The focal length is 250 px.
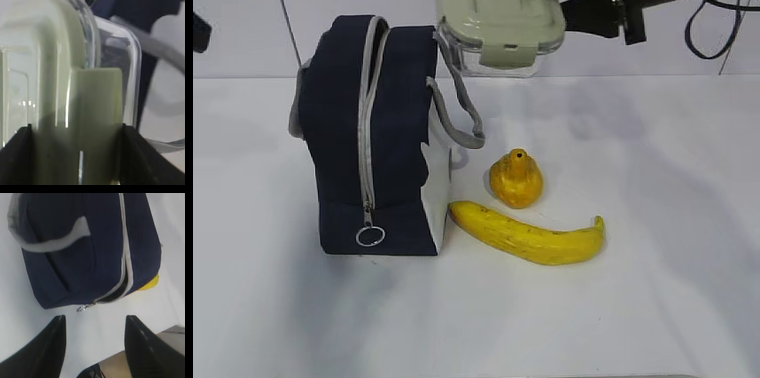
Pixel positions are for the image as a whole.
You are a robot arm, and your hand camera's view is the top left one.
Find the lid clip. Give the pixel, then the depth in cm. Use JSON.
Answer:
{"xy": [81, 128], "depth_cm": 9.4}

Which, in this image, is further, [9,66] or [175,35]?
[175,35]

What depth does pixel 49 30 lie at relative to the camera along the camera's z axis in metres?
0.100

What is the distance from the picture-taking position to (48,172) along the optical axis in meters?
0.102

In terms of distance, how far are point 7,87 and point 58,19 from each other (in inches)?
2.33

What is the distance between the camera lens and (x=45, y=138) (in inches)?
4.02

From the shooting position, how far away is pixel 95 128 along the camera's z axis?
97mm

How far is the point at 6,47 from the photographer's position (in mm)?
133

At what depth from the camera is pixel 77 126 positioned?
94 millimetres

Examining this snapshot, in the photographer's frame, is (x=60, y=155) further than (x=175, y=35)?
No

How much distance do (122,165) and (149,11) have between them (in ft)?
0.657

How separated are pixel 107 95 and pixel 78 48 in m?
0.022

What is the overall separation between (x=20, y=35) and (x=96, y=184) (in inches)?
2.91

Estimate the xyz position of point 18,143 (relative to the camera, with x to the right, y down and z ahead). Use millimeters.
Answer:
(-28, 20, 95)

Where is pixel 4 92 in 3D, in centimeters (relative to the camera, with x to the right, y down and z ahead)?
(-5.1, 0.0, 14.2)

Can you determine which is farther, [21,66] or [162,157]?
[21,66]

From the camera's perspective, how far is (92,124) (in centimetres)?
9.6

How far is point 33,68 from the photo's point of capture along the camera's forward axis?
106 millimetres
